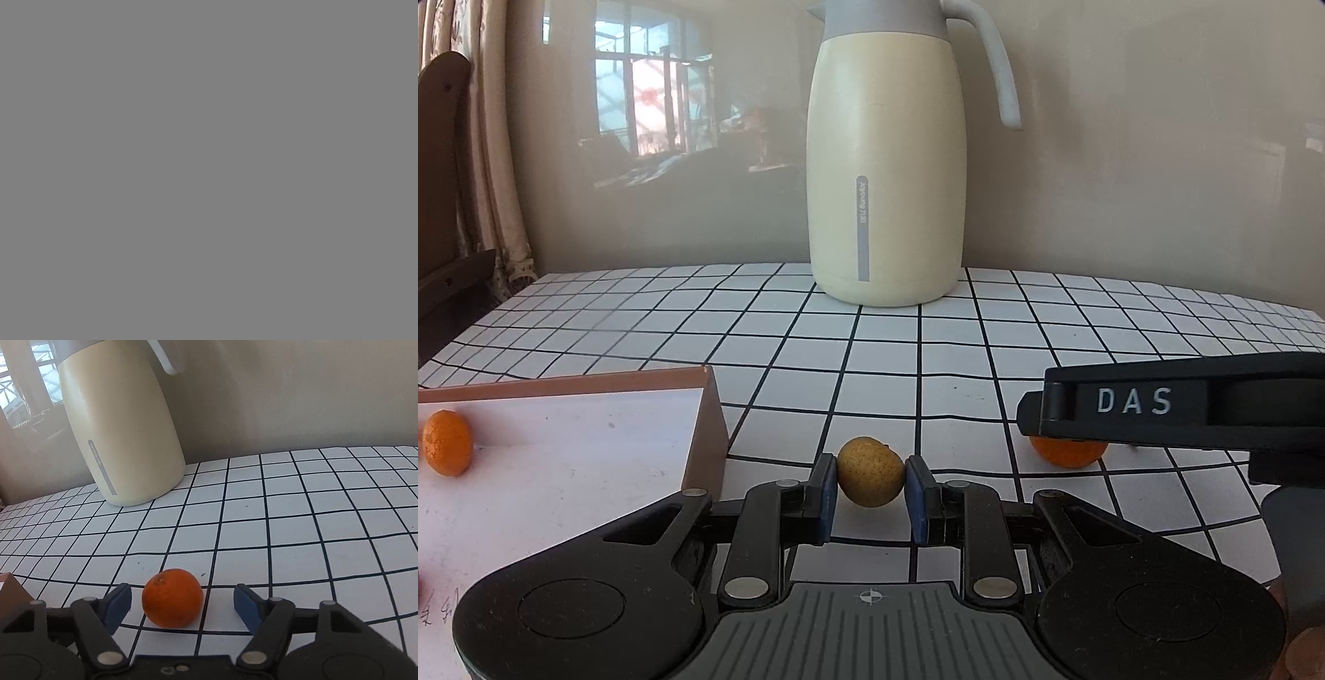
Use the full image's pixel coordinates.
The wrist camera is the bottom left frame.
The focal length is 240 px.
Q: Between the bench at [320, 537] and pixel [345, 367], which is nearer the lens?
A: The bench at [320, 537].
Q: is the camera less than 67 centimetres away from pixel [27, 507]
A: Yes.
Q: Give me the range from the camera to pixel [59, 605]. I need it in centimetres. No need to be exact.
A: 19 centimetres.
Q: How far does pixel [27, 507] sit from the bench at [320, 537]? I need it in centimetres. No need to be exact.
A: 57 centimetres.
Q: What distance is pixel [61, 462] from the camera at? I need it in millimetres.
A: 453 millimetres.
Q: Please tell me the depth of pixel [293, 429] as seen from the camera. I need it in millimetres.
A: 355 millimetres.
